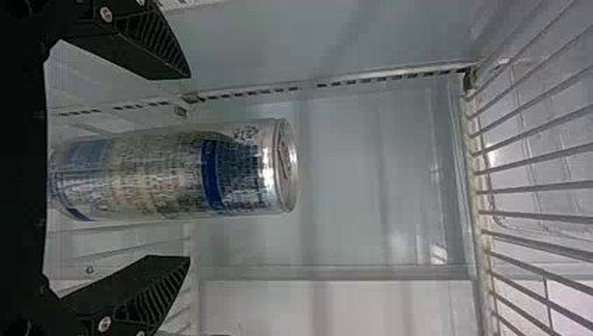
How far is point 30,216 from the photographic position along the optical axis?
78 millimetres

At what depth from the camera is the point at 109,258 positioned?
21.8 cm

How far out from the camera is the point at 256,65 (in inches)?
9.98

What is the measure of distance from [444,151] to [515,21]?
12.6 cm

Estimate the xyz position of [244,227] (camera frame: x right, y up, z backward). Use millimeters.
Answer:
(-62, -66, -328)

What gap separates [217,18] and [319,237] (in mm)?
219

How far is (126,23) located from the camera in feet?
0.390

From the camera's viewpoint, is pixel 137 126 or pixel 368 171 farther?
pixel 368 171

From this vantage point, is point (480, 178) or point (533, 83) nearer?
point (533, 83)

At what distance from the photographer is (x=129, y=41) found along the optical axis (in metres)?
0.123

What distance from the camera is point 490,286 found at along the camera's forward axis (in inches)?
9.89

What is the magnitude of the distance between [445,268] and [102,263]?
0.289m

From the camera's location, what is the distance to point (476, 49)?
243mm

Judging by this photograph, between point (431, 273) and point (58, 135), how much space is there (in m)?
0.317

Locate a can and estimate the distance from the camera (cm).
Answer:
(175,171), 15.3 cm

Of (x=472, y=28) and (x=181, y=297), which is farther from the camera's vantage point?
(x=181, y=297)

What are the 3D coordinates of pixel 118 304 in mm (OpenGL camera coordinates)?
(-69, -52, -113)

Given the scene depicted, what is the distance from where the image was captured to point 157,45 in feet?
0.455
